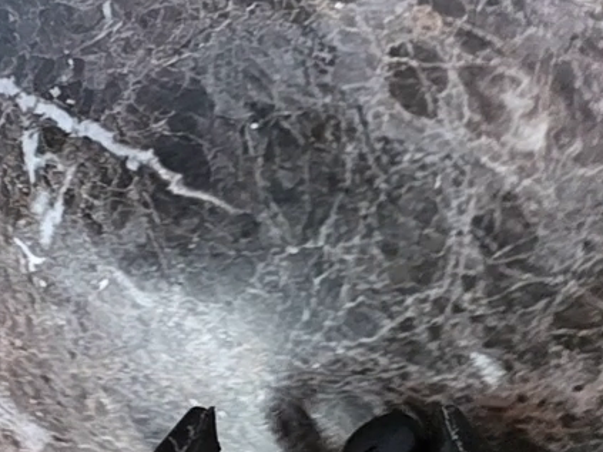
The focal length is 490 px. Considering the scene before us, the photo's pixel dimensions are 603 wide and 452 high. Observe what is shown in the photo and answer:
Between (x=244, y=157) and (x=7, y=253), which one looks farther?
(x=7, y=253)

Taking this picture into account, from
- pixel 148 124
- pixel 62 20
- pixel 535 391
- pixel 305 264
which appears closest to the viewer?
pixel 535 391

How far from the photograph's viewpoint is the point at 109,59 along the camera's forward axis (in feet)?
0.47

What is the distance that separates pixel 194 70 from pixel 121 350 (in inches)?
3.20

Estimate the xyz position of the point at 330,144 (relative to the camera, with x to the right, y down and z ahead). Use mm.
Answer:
(7, -19, 114)

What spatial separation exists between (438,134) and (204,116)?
6.1cm

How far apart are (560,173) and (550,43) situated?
0.101ft

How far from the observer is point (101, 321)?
13.4 cm

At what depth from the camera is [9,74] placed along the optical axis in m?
0.16

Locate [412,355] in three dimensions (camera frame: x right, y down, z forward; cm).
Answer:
(2.4, 2.9, 10.3)

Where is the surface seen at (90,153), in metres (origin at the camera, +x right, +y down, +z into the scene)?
(-0.066, -0.022, 0.141)

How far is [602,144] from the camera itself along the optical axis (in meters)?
0.09

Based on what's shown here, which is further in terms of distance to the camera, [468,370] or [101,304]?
[101,304]

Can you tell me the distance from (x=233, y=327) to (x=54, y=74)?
110mm

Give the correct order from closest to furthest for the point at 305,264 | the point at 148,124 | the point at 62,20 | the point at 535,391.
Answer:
the point at 535,391
the point at 305,264
the point at 148,124
the point at 62,20

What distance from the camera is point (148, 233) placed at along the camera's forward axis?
130 millimetres

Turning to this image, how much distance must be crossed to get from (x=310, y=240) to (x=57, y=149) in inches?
3.69

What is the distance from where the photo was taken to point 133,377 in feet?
0.42

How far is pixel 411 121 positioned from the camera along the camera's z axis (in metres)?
0.11

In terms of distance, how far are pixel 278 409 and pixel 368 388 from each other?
23 millimetres

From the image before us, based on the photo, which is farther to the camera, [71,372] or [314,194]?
[71,372]

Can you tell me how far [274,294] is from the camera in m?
0.12

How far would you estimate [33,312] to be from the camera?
145mm
